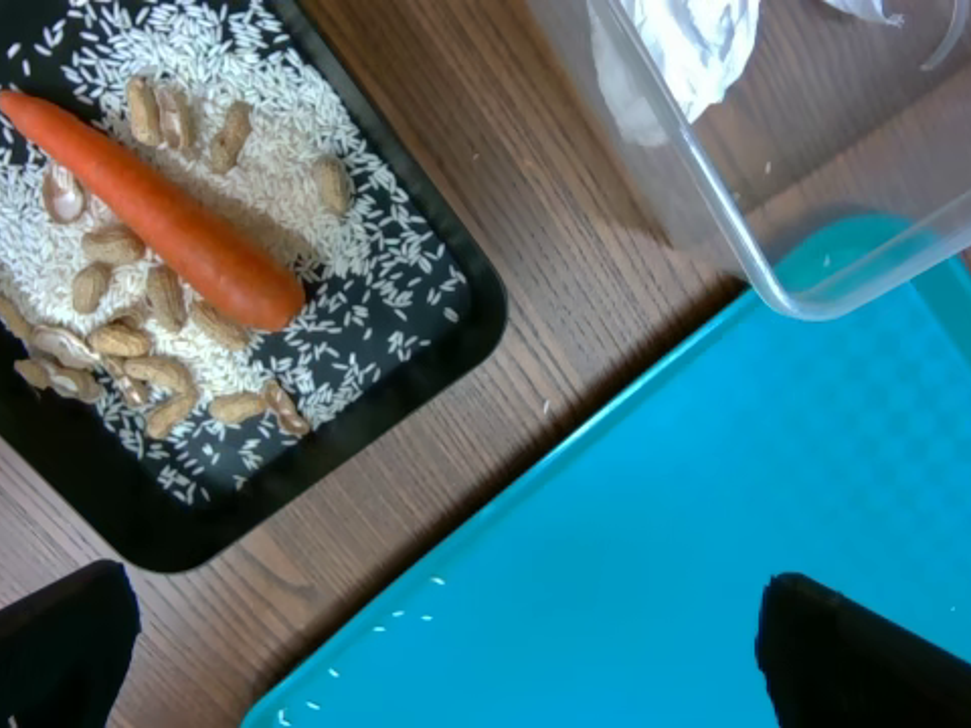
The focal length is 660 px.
the carrot seen at 229,269 aperture needed: 2.2cm
the carrot seen at 229,269 tip-to-tip length: 13.1cm
the teal tray seen at 848,451 depth estimate: 31.0cm
